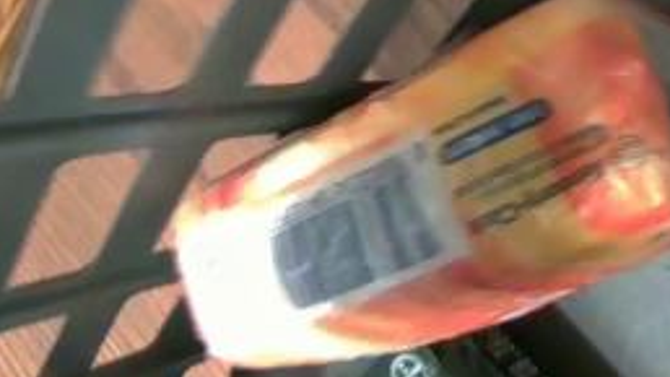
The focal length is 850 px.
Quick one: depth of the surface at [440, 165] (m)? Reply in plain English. Looking through the camera, the surface at [440, 165] is about 0.099 m away.
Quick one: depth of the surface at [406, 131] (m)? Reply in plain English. Looking through the camera, the surface at [406, 131] is about 0.102 m away.
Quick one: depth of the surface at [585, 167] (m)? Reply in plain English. Looking through the camera, the surface at [585, 167] is about 0.091 m away.
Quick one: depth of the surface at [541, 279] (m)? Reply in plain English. Looking through the camera, the surface at [541, 279] is about 0.099 m away.
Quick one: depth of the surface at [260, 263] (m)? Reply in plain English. Looking through the camera, the surface at [260, 263] is about 0.117 m away.
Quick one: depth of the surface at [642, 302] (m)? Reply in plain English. Looking through the camera, the surface at [642, 302] is about 0.139 m away.
